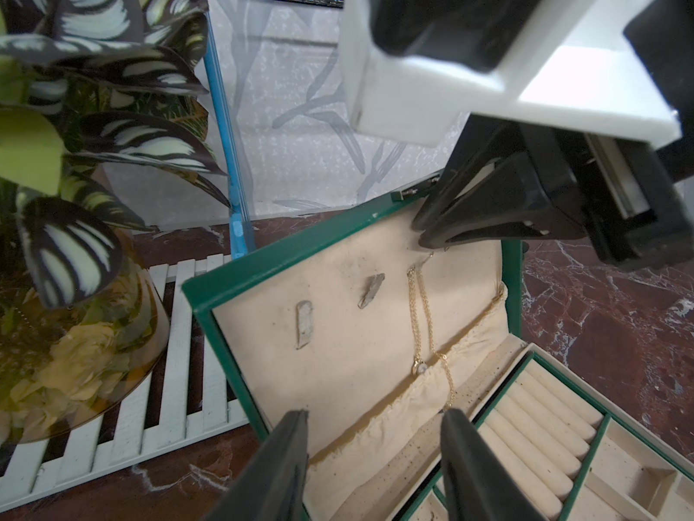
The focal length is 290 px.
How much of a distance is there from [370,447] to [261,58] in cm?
44.7

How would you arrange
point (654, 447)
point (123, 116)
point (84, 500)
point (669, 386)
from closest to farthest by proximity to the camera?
point (123, 116), point (654, 447), point (84, 500), point (669, 386)

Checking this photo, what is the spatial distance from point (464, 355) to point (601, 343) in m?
0.245

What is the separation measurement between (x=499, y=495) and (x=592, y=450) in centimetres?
22.2

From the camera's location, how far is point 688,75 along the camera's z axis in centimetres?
7.2

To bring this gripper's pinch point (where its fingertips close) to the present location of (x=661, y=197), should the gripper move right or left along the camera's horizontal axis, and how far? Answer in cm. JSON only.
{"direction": "right", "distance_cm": 7.6}

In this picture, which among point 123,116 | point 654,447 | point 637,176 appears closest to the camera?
point 637,176

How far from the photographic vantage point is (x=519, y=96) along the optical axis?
0.205 feet

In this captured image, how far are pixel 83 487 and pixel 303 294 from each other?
0.807 ft

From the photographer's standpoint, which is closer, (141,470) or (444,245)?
(444,245)

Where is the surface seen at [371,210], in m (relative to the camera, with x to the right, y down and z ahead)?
(0.013, -0.024, 0.146)

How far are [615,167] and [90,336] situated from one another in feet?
1.057

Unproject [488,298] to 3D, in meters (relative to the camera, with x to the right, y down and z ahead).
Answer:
(0.127, 0.032, 0.250)

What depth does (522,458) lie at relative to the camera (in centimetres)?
20.0

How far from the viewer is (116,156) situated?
14.4 centimetres

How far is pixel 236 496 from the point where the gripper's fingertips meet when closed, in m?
0.044

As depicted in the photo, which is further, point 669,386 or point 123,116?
point 669,386

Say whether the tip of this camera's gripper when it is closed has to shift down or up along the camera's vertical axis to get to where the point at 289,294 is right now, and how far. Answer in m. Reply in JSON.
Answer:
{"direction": "up", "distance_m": 0.035}

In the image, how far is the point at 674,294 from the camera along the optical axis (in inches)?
15.54

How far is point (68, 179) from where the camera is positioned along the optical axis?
5.10 inches

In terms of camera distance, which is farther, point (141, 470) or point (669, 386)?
point (669, 386)

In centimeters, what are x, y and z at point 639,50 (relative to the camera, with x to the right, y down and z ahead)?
(8.7, -5.9, 7.9)

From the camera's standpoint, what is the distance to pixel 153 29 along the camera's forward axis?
151 mm

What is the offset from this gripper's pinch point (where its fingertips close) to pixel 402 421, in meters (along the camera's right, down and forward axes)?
(0.030, 0.052, 0.100)

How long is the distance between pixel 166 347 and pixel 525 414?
332 mm

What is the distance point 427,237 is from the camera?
16.1 centimetres

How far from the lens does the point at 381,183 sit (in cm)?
56.6
